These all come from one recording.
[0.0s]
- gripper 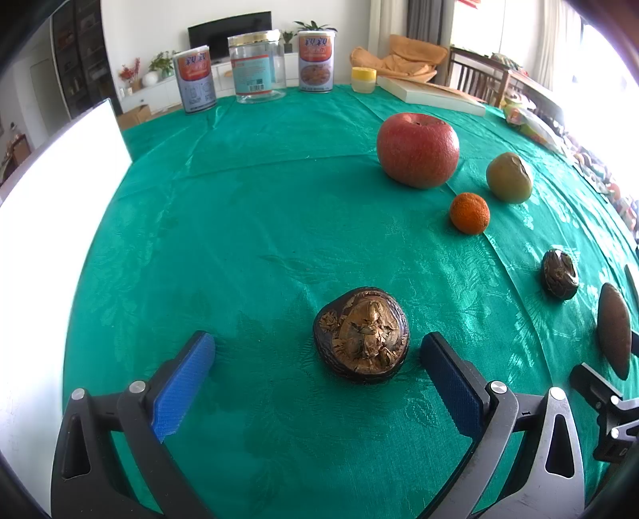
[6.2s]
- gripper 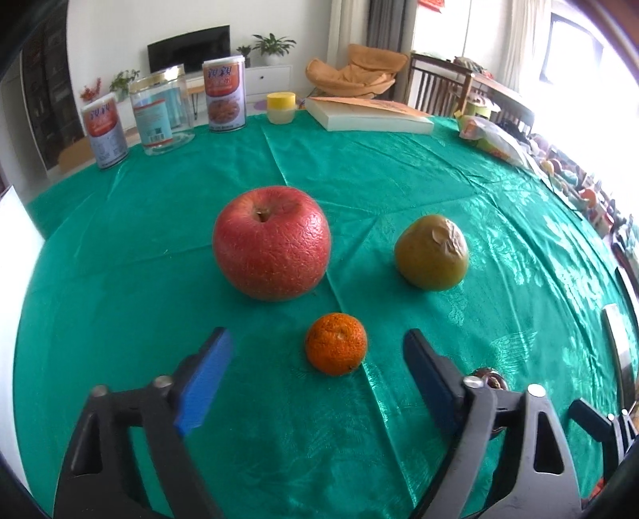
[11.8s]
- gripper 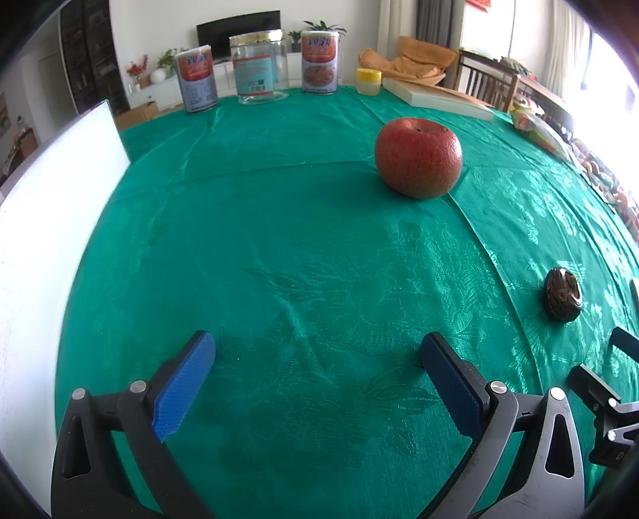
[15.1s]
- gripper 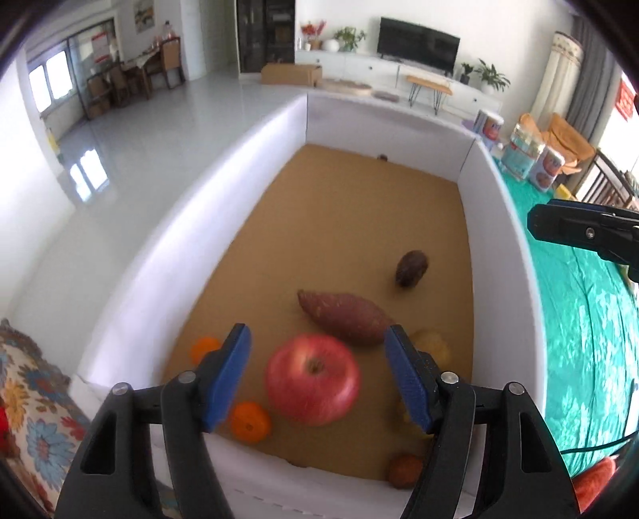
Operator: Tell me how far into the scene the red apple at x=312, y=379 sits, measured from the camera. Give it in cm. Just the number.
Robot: 13.8
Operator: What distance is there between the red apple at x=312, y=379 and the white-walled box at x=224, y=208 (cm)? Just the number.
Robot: 18.2
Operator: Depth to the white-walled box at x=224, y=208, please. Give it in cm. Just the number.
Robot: 23.2
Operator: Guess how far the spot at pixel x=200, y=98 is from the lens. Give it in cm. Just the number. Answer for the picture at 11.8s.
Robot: 30.4
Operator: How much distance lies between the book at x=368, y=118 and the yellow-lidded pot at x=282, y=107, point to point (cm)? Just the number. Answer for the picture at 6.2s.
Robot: 13.4
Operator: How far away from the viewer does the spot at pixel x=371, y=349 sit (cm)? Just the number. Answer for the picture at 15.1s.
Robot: 20.7
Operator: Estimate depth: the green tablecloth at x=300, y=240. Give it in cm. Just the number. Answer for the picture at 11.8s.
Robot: 15.0
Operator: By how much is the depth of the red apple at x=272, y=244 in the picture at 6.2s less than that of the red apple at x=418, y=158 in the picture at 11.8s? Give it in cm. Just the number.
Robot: 2.9
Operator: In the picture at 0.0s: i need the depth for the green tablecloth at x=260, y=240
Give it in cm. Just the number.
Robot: 15.0
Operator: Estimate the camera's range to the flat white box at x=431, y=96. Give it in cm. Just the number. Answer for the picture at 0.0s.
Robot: 33.6
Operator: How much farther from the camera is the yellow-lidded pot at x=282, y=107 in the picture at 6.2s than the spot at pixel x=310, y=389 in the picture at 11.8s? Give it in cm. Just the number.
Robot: 22.4
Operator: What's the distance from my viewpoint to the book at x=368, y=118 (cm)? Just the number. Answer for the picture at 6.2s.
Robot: 32.8
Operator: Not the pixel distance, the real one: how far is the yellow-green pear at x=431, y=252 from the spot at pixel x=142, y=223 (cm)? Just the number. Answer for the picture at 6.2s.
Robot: 23.9
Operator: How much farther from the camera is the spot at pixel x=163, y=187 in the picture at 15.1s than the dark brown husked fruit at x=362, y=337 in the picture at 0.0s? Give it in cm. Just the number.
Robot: 113.7
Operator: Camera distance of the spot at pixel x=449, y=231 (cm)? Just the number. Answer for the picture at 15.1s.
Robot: 29.5
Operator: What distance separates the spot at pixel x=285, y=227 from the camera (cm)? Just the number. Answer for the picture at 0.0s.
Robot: 15.6
